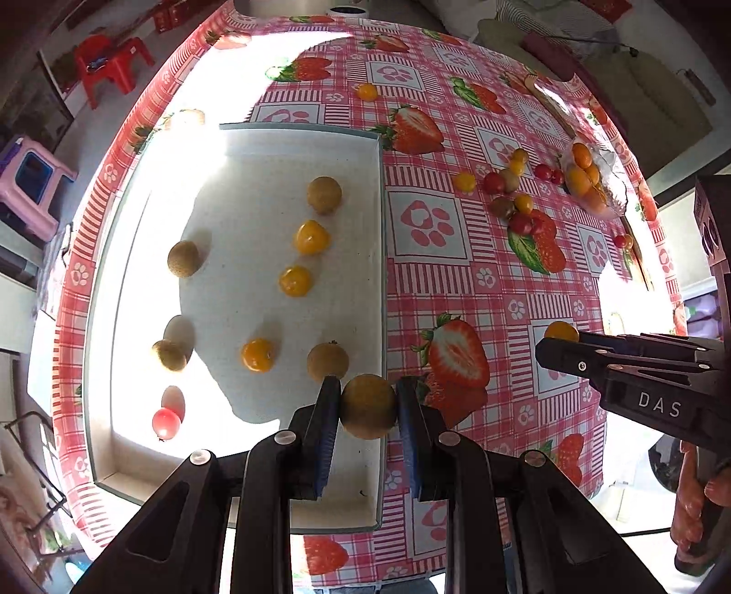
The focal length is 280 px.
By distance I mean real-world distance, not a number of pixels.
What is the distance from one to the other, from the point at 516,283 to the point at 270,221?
0.708 feet

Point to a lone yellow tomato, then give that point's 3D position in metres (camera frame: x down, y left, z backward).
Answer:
(367, 92), at (-0.237, 0.001, -0.237)

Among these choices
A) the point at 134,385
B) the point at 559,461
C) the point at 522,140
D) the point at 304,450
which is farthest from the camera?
the point at 522,140

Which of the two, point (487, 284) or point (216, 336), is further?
point (487, 284)

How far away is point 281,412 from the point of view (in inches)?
6.70

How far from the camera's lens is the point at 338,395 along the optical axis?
0.356 feet

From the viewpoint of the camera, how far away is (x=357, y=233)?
0.208 m

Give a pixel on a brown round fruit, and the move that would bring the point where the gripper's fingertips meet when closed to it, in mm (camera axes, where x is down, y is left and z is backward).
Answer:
(368,405), offset (2, 0, 24)

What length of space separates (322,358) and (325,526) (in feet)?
0.353

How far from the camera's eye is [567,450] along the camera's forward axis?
0.207 meters

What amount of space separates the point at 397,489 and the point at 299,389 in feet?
0.337

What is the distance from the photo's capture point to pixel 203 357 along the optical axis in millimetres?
166

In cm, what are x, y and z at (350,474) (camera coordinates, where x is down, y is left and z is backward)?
(11.2, 1.2, -17.1)

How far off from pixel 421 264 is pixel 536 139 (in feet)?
1.013

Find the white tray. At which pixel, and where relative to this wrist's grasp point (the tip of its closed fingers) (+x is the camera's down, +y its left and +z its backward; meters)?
(380, 256), offset (-0.070, -0.008, -0.047)

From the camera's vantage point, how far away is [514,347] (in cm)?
21.7

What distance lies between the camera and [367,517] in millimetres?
147

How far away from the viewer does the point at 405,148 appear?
0.791 feet

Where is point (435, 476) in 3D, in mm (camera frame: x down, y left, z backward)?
(45, -18, -66)

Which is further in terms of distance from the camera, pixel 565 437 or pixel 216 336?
pixel 565 437
